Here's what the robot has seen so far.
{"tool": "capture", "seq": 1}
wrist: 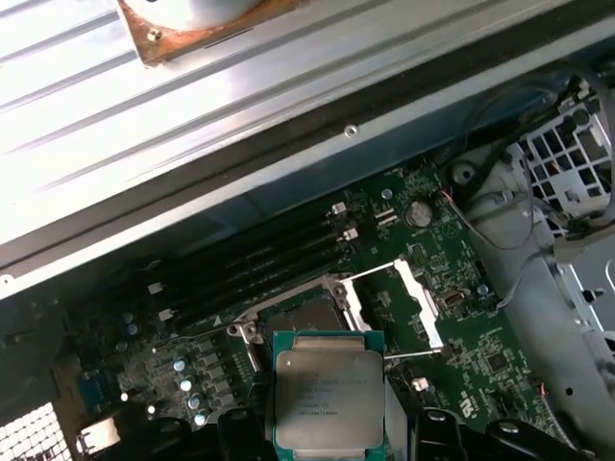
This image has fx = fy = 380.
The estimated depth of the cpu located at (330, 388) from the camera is 0.147 m.
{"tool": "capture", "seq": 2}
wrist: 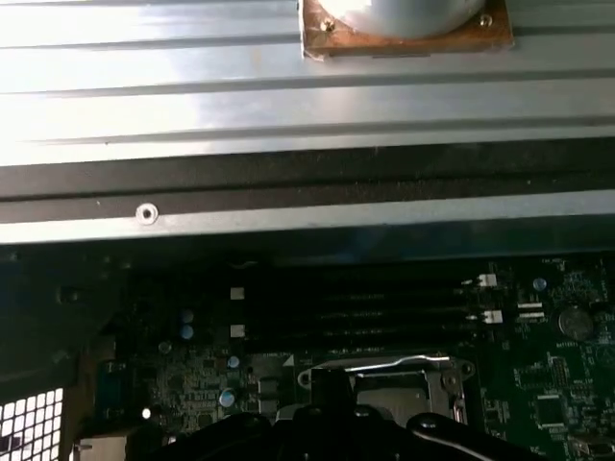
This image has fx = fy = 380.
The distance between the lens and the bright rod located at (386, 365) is 0.218 m.
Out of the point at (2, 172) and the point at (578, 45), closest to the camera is the point at (2, 172).
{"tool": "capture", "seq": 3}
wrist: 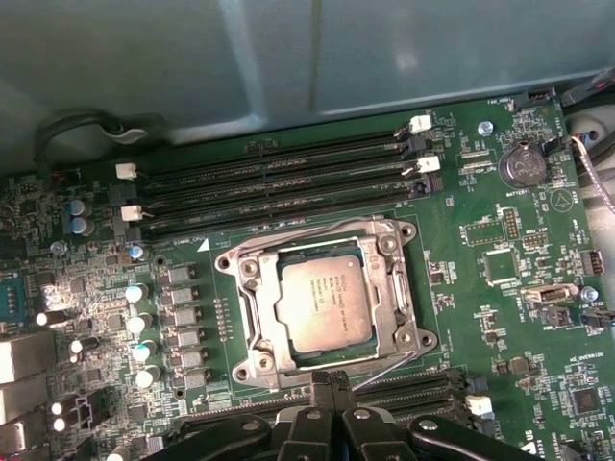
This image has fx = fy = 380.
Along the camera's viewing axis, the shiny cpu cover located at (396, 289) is 0.187 m out.
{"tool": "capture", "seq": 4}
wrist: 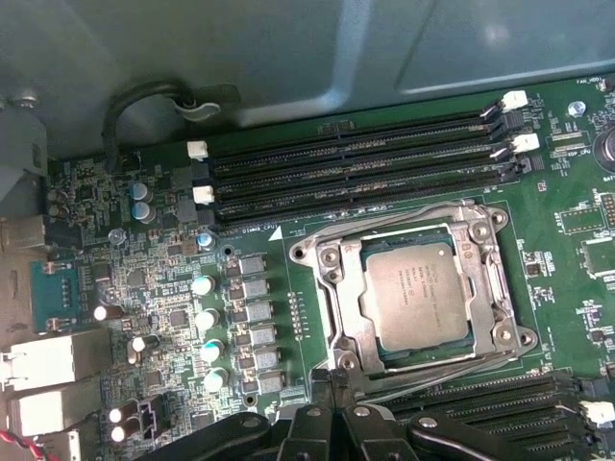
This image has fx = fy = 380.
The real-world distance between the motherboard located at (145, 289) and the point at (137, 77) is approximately 0.090 m.
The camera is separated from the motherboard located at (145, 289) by 0.172 m.
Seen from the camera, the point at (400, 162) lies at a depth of 0.179 m.
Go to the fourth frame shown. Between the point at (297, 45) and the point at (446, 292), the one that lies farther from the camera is the point at (446, 292).
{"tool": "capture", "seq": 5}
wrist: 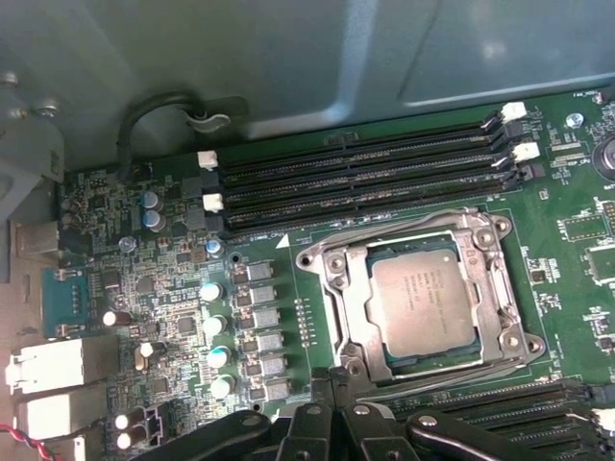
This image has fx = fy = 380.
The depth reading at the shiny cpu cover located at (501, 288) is 0.169 m.
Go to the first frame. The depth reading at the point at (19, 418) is 0.216 m.
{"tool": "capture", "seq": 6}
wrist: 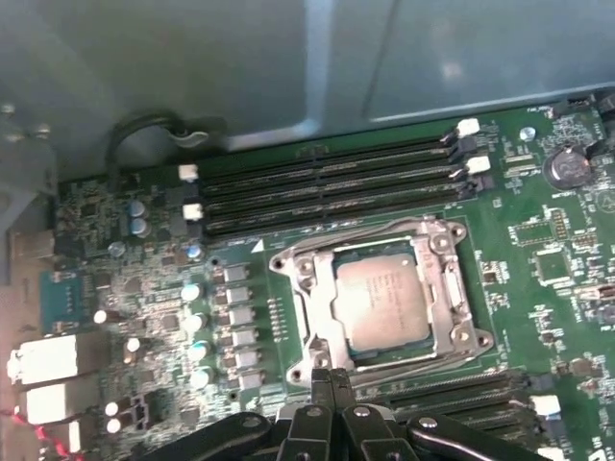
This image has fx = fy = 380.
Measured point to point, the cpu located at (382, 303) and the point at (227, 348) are 0.079 m apart.
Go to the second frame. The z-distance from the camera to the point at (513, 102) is 0.282 m.
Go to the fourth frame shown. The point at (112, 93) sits 0.141 m from the camera.
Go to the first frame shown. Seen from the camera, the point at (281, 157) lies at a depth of 0.139 m.
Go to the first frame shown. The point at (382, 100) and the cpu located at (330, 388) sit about 0.112 m from each other.
